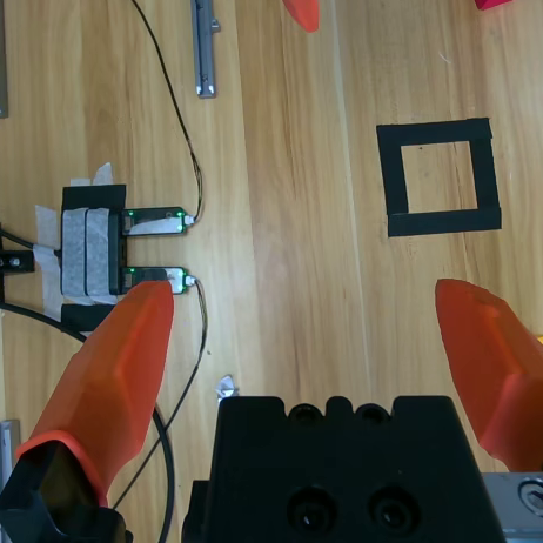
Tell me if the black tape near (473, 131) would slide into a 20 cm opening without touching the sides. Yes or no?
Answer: Yes
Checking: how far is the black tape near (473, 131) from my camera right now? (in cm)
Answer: 41.5
